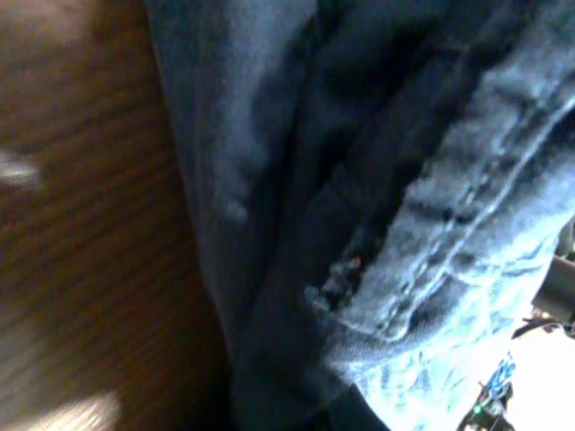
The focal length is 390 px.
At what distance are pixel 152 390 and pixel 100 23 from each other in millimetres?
82

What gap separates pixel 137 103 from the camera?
6.2 cm

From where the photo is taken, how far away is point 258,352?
0.244ft

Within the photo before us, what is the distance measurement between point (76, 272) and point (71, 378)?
0.025 m

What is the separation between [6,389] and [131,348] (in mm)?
23

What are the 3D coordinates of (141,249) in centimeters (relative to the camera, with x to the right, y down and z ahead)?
(-2.8, 0.7, 7.5)

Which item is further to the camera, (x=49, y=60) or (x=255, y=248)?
(x=255, y=248)

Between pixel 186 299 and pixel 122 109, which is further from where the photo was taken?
pixel 186 299

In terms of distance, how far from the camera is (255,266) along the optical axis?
0.079m

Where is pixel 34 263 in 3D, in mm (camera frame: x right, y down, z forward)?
(-40, 8, 61)

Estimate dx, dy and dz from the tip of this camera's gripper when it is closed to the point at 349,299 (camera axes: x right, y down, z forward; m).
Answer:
(0.012, -0.019, -0.026)

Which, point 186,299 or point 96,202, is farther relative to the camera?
point 186,299

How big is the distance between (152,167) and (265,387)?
0.149 ft

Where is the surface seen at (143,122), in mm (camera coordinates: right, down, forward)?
(-24, -15, 64)

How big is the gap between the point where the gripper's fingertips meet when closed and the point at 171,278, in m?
0.033

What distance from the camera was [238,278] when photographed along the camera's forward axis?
0.079 metres

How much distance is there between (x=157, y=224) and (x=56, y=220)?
0.060ft

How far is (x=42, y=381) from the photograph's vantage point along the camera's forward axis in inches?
2.80

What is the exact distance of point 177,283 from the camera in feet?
0.282

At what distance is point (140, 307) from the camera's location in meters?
0.081

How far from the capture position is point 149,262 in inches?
3.05

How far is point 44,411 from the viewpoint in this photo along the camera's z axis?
0.074 meters
